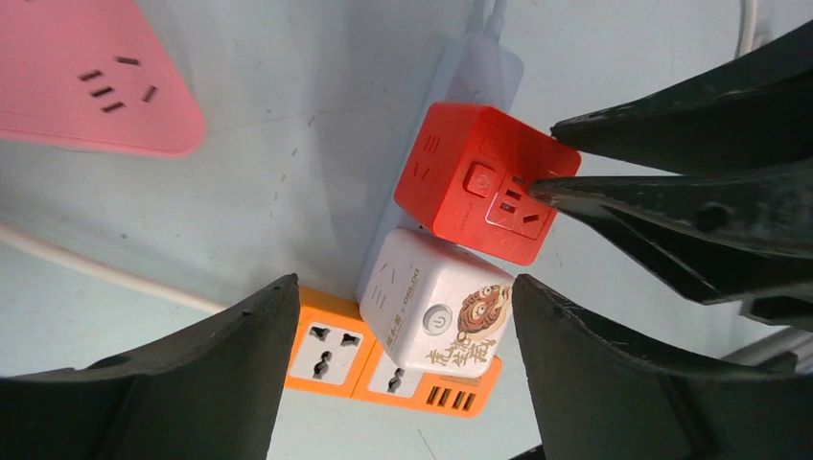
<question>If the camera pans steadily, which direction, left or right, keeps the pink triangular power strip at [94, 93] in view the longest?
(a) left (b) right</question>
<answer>(a)</answer>
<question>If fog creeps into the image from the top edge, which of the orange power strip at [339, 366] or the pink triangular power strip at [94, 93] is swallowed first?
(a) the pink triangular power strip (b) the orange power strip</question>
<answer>(a)</answer>
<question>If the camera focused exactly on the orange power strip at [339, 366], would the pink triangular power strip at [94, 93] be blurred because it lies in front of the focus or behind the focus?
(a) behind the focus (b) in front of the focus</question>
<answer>(b)</answer>
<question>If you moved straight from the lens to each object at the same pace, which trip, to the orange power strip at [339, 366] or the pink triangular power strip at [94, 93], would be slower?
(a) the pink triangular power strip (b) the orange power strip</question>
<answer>(b)</answer>
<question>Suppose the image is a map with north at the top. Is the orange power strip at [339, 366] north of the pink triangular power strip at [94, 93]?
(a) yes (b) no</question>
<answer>(b)</answer>
